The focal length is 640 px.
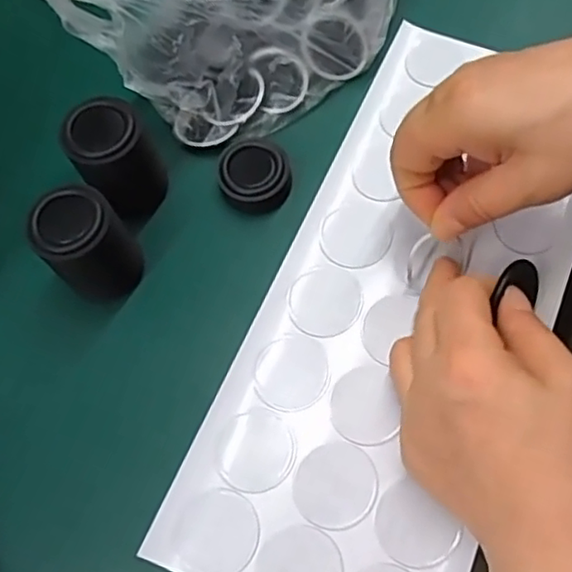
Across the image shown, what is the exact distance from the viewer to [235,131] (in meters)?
0.366

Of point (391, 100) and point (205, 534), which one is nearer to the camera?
point (205, 534)

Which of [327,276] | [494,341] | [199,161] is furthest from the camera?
[199,161]

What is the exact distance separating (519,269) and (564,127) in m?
0.072

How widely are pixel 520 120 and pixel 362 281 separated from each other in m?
0.120

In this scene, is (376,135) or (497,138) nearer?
(497,138)

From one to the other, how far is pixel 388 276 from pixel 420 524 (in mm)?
124

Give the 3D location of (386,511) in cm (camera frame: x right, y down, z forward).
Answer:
(4.8, 10.5, 29.3)

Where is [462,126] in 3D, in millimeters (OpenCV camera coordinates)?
(72, -65, 256)

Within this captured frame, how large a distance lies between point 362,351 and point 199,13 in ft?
0.610

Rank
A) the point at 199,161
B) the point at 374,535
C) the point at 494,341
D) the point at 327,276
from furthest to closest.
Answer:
the point at 199,161
the point at 327,276
the point at 374,535
the point at 494,341

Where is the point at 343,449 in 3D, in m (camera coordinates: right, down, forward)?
(0.029, 0.079, 0.306)

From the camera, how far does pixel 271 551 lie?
0.291 meters

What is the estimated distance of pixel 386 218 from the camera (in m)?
0.345

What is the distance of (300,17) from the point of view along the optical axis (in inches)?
13.71

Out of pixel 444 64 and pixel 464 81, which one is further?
pixel 444 64

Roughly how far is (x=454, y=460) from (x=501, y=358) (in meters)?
0.046

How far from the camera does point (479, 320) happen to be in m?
0.250

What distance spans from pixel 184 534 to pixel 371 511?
87mm

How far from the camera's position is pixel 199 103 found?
0.368 m

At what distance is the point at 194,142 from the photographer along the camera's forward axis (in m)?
0.368

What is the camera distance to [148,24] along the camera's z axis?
31.1 cm

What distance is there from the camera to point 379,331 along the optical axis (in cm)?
32.5
